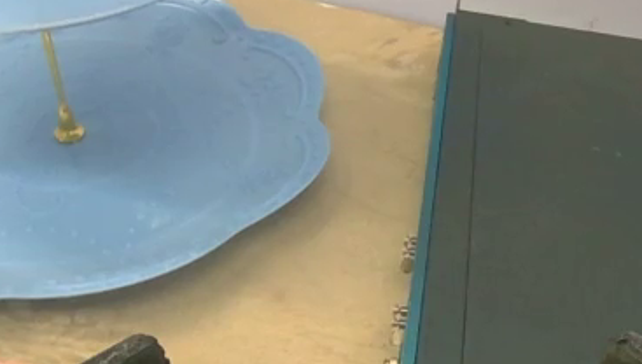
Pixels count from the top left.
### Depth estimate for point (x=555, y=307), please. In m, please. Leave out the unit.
0.268

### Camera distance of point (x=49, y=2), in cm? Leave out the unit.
27.9

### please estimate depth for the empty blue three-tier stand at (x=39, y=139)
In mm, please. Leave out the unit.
393

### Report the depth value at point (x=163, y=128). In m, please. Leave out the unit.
0.403

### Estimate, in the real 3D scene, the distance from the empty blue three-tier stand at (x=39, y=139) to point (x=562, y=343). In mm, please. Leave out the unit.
272

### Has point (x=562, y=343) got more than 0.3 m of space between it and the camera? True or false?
false

